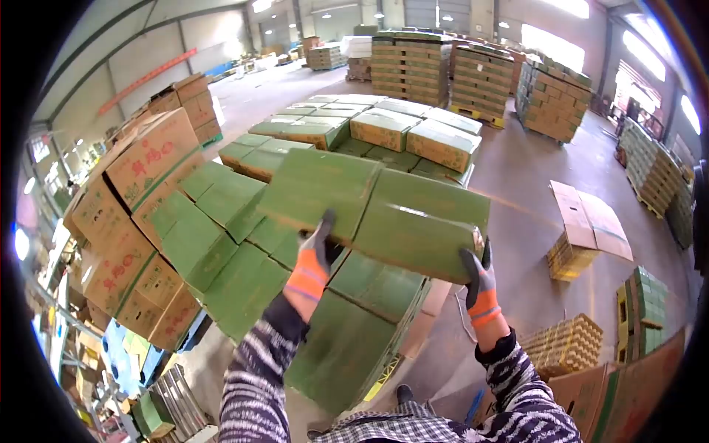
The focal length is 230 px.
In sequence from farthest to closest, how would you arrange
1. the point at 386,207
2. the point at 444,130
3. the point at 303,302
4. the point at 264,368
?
the point at 444,130 → the point at 386,207 → the point at 303,302 → the point at 264,368

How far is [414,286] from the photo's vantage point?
486 mm

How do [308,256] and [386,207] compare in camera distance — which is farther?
[386,207]

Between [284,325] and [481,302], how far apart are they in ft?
1.134

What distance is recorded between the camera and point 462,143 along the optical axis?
0.754m

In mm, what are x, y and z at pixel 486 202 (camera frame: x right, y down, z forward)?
(262, -34, 436)

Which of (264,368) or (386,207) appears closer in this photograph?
(264,368)

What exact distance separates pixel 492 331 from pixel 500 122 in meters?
4.097

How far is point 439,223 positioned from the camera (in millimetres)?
421

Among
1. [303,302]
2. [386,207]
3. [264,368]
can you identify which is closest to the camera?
[264,368]

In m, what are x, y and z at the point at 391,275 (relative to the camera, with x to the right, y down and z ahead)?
(0.062, 0.132, 0.512)

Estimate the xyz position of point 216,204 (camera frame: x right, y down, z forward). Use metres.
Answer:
(-0.466, -0.046, 0.606)

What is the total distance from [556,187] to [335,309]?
179.8cm

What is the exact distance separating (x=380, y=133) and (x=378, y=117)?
104mm

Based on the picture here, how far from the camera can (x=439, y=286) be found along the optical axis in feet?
4.263

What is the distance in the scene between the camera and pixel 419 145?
2.638 feet

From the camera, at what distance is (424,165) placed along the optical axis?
805mm

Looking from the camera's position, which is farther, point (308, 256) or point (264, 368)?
point (308, 256)

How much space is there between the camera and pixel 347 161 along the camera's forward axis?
502 mm

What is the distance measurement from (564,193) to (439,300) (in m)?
1.265

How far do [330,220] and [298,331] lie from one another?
219mm

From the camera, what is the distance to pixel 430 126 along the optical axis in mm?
839

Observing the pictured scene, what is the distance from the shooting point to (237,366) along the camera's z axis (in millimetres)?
257
